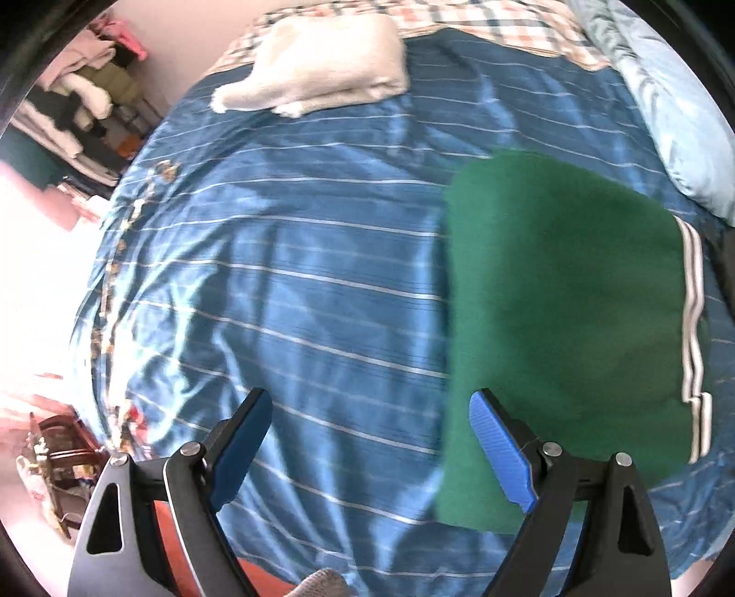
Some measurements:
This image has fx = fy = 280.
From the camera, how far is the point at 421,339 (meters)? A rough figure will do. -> Approximately 0.24 meters.
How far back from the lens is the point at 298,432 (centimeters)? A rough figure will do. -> Estimated at 23 centimeters.
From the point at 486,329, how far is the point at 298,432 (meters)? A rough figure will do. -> 0.18 meters
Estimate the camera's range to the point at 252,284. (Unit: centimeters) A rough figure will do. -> 29 centimeters or so.
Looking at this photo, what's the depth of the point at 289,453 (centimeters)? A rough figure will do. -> Depth: 23 centimeters.
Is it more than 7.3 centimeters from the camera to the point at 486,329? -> Yes.
